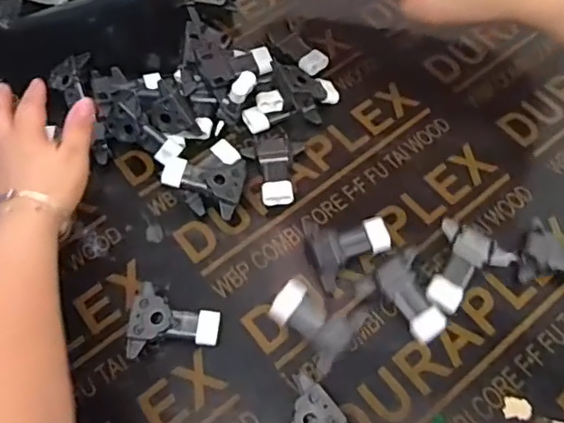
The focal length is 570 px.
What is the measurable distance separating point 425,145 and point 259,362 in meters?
0.244

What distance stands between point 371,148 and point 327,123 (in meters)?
0.050

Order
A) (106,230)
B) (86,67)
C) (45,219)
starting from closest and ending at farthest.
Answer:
(45,219) < (106,230) < (86,67)

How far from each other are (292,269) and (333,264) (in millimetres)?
37

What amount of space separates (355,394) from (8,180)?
0.298 m

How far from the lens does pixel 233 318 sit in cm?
44.9

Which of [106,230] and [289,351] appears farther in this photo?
[106,230]

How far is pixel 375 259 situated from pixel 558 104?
241 millimetres

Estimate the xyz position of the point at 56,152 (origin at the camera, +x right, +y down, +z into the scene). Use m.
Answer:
(-0.169, -0.044, 0.433)

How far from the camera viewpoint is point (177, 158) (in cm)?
48.7

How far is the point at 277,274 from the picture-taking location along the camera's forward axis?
0.466 metres

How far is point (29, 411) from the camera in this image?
29.1cm

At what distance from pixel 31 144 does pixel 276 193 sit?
0.193 metres

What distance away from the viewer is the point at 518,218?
18.75 inches

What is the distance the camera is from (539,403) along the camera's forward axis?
40.4cm

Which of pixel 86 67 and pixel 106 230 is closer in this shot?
pixel 106 230

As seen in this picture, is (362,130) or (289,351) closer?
(289,351)

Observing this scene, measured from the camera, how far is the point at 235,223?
48.8cm

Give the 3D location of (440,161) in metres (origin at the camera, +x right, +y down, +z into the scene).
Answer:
(0.144, -0.045, 0.507)

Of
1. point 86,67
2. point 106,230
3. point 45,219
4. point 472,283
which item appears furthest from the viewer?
point 86,67

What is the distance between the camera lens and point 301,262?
470 mm

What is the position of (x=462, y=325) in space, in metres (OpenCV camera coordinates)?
(0.139, 0.088, 0.433)

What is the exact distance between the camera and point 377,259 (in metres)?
0.463
